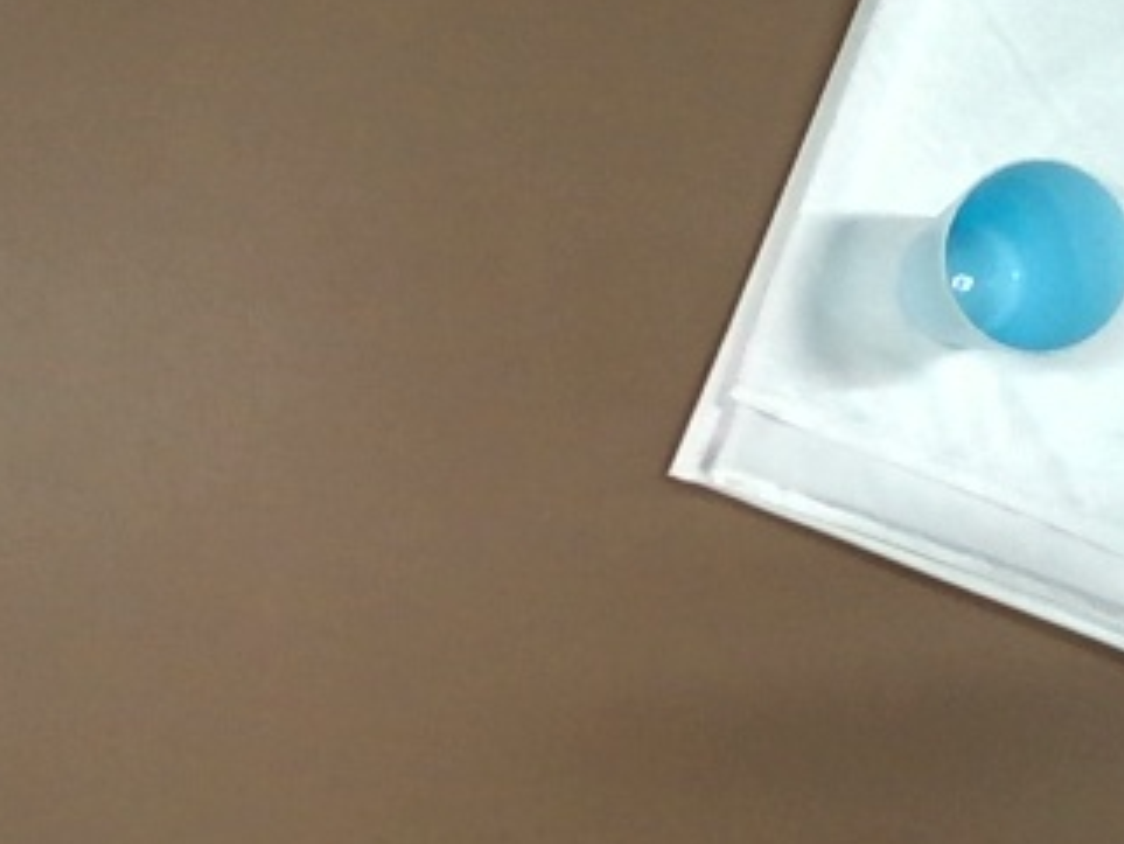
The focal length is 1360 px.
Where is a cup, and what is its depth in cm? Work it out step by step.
Pixel: (1024, 264)
Edge pixels: (1017, 162), (1017, 348)
Size in pixels = 348 - 162 = 186 px
Physical size ≈ 7.4 cm
Distance = focal length · physical size / size in pixels = 1360 · 7.4 / 186 = 54.1 cm
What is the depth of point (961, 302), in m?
0.56
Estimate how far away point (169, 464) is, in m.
0.61
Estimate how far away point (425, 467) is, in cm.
61.3
